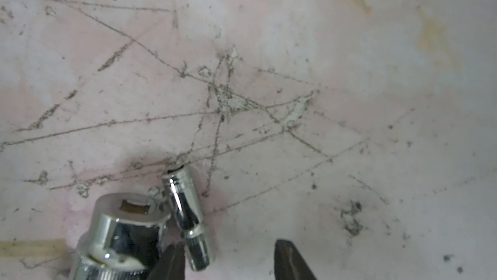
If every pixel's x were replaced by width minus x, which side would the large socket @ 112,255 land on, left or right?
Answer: right
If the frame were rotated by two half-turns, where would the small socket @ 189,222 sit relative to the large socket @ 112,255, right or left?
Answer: right
